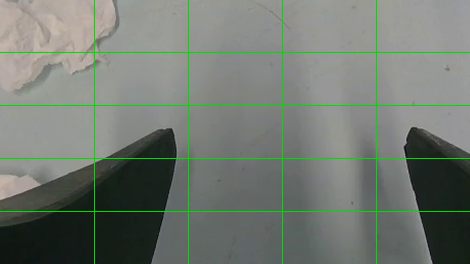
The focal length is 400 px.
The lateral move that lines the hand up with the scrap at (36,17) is 6.2 in to the left.
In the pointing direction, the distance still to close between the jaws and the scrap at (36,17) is 4.3 in.
